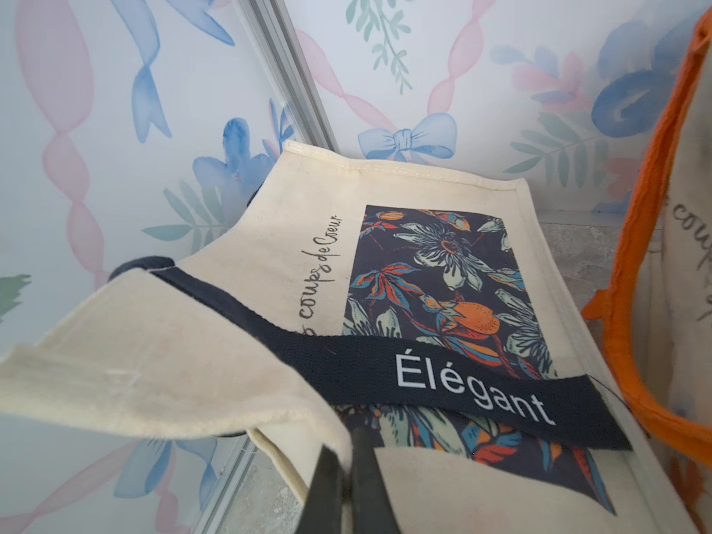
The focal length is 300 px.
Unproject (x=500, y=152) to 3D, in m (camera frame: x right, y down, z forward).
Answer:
(0.179, -0.132, 0.379)

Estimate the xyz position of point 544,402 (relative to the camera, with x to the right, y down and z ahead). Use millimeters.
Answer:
(121, 81, 195)

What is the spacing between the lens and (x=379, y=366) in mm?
190

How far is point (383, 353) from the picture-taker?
7.82 inches

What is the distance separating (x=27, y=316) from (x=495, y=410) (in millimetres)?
324

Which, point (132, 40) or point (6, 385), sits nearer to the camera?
point (6, 385)

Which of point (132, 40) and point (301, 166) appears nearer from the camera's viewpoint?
point (132, 40)

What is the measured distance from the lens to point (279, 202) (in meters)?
0.34

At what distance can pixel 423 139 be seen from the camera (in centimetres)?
40.7

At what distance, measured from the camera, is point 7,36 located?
0.19 metres

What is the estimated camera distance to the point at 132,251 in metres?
0.26

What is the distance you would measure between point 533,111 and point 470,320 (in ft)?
0.79

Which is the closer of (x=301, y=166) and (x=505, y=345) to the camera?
(x=505, y=345)

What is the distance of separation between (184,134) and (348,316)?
0.24 meters

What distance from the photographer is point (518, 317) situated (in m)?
0.25

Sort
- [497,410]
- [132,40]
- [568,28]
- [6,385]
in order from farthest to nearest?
[568,28] > [132,40] > [497,410] > [6,385]

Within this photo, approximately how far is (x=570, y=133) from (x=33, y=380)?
17.39 inches

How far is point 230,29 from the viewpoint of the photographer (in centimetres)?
32.4

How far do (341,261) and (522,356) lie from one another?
16.4 cm

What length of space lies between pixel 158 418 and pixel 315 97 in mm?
419

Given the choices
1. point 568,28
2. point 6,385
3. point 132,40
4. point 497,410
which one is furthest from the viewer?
point 568,28

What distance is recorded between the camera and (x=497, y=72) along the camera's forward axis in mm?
320

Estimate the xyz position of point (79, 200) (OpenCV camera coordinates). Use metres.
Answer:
(-0.214, -0.048, 0.225)
